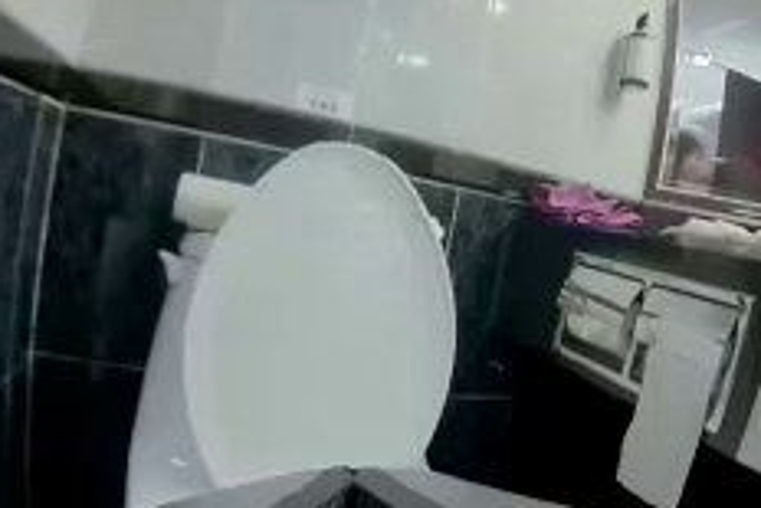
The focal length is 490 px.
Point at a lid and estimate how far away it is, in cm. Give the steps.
Pixel: (323, 322)
Endpoints: (188, 324), (452, 295)
Span in the image = √((452 - 188)² + (324 - 295)²) = 266 px
True span ≈ 34.5 cm
Depth = focal length × true span / span in the image = 490 × 34.5 / 266 = 63.6 cm
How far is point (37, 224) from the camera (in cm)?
68.8
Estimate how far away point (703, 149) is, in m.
1.001
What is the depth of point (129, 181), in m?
0.748
